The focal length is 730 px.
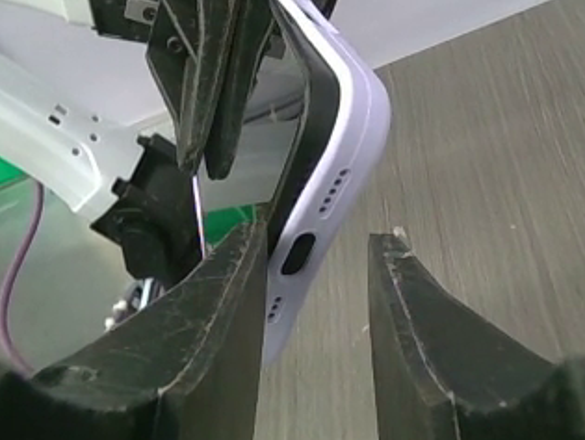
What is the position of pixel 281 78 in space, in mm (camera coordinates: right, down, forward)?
(-4, -47, 238)

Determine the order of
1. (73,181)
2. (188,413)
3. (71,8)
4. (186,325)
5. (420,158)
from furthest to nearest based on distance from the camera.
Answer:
(420,158), (73,181), (71,8), (186,325), (188,413)

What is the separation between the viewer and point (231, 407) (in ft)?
0.317

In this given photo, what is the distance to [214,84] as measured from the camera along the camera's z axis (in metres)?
0.229

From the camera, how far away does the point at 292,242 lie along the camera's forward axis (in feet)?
0.480

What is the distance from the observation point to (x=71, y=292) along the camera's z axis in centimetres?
74.7

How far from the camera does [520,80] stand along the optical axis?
24.99 inches

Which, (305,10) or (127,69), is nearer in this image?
(305,10)

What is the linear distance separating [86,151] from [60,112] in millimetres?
33

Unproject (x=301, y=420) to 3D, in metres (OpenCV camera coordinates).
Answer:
(0.007, 0.139, 0.519)

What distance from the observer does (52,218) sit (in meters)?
0.862

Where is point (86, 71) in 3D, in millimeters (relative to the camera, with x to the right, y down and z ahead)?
(-241, -175, 853)

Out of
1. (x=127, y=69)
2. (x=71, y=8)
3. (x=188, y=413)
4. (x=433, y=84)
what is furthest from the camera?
(x=127, y=69)

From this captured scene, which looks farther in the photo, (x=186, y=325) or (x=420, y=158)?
(x=420, y=158)

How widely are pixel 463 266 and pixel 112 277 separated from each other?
0.361m

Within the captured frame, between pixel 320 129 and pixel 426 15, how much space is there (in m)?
0.678

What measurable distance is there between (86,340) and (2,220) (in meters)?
0.305

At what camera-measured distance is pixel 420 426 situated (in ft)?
0.214

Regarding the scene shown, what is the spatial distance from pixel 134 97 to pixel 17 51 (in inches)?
5.55

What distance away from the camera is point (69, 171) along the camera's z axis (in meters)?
0.519

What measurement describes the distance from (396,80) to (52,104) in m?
0.349

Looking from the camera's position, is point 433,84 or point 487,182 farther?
point 433,84

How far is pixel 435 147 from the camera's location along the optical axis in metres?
0.632
